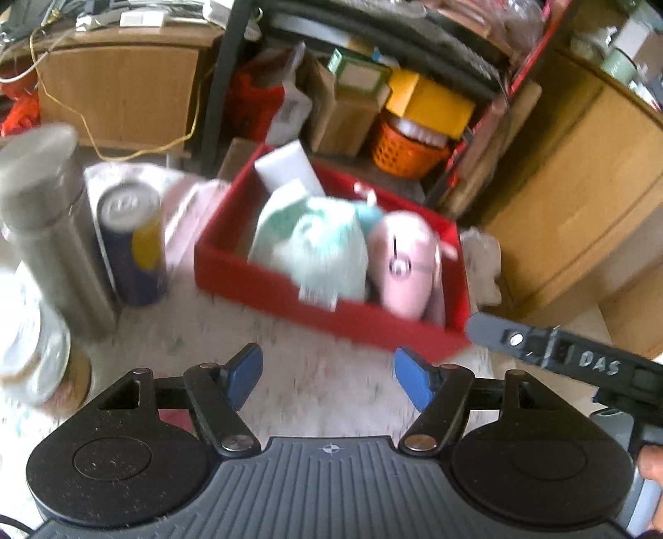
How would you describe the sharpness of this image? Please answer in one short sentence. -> The image is somewhat soft and slightly blurred, particularly away from the gripper.
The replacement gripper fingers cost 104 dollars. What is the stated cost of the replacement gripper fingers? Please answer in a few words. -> 104 dollars
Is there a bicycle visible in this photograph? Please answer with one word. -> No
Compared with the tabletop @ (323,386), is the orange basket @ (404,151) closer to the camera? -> No.
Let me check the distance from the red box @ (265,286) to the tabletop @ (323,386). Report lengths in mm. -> 109 millimeters.
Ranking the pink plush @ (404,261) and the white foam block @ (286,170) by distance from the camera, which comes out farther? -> The white foam block.
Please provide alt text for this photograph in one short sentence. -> A gripper faces a red box of soft toys on a cluttered table.
